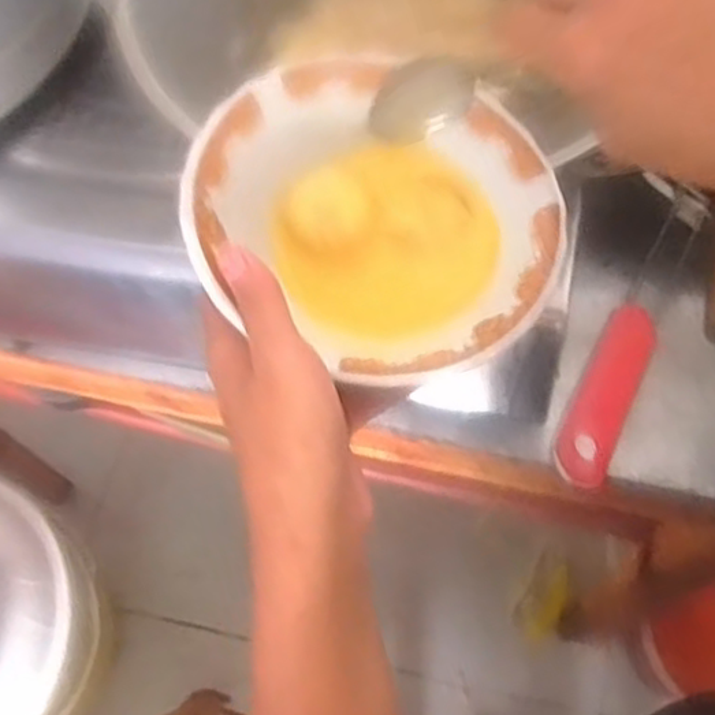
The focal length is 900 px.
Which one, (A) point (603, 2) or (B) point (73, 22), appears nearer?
(A) point (603, 2)

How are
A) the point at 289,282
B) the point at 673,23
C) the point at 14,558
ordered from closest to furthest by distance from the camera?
the point at 673,23
the point at 289,282
the point at 14,558

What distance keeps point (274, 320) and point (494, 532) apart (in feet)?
3.273

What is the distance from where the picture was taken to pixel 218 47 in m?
0.596

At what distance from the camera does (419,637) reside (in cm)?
129.8

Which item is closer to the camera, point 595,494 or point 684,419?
point 684,419

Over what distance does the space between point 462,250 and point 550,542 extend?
90.3cm

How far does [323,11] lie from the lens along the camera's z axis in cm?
62.1

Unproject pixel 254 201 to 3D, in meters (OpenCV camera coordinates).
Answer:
(-0.048, -0.073, 0.418)

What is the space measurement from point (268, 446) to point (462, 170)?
0.575 feet

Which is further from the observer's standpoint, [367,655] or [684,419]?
[684,419]

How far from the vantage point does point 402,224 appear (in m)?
0.431

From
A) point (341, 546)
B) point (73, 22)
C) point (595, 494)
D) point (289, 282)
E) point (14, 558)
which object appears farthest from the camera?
point (14, 558)

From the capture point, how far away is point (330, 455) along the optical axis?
34.1 cm

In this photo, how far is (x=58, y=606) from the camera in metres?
1.020

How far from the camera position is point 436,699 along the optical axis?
126.4cm

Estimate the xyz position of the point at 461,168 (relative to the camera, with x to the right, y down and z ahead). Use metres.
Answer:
(0.050, -0.091, 0.430)

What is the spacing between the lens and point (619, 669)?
1.270 meters

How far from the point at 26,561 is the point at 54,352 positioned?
379 millimetres

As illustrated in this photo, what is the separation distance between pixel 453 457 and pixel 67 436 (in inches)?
36.16

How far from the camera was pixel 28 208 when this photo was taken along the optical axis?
718 millimetres

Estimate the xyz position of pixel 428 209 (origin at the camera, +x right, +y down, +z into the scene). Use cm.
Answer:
(3.5, -7.2, 43.2)

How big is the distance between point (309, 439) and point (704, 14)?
0.202 metres
